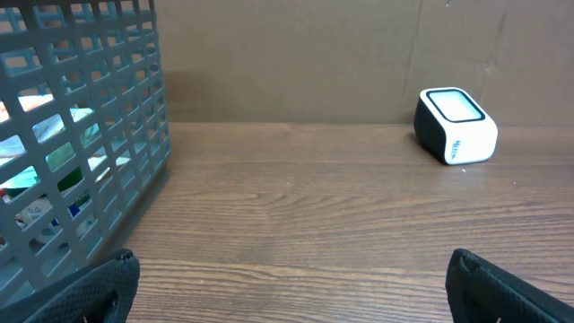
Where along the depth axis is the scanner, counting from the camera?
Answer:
44 centimeters.
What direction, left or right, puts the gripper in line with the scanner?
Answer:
Right.
